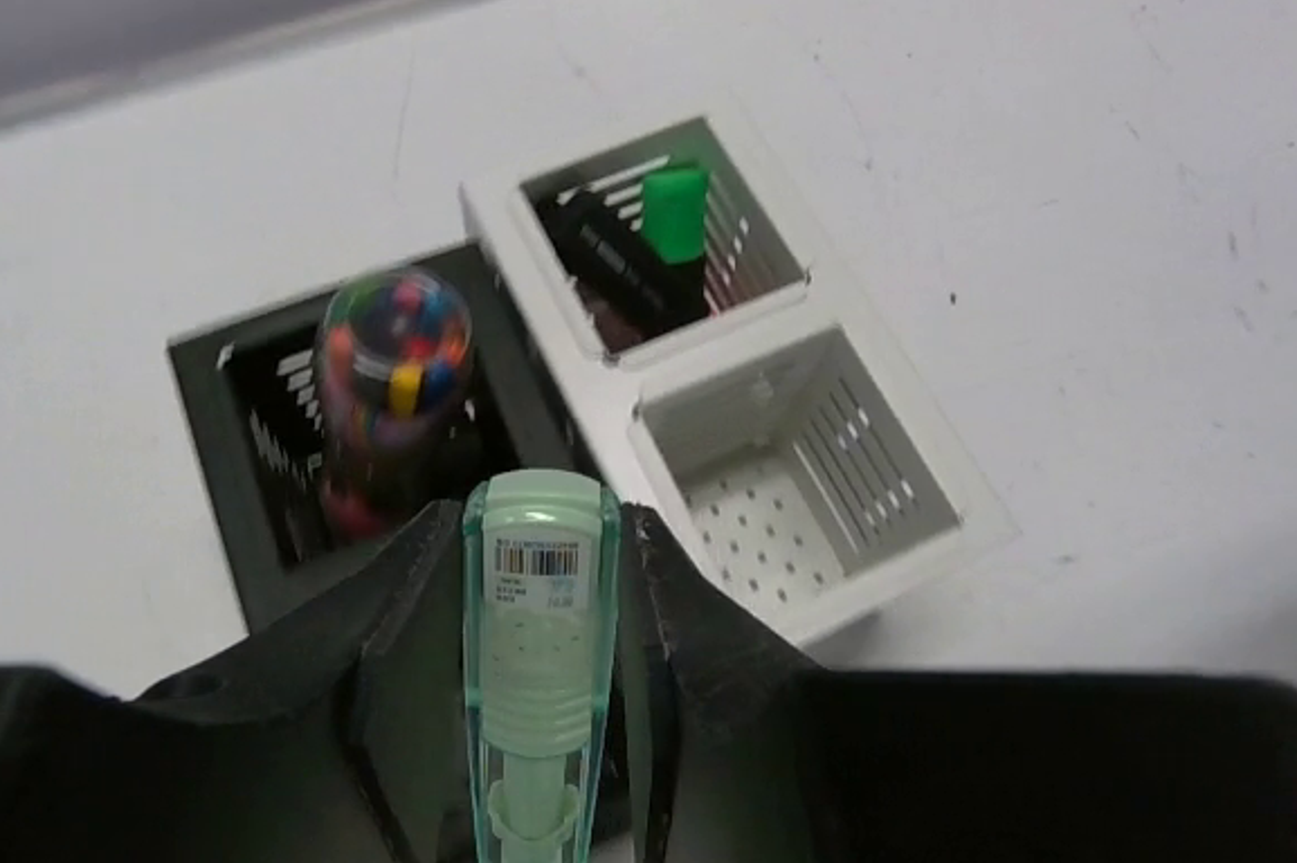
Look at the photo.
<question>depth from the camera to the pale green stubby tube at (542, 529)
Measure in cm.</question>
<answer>13.9 cm</answer>
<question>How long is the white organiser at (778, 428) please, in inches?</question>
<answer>7.2 in</answer>
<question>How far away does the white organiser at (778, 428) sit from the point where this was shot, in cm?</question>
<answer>37.0 cm</answer>
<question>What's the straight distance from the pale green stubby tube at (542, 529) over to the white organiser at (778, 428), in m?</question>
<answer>0.249 m</answer>
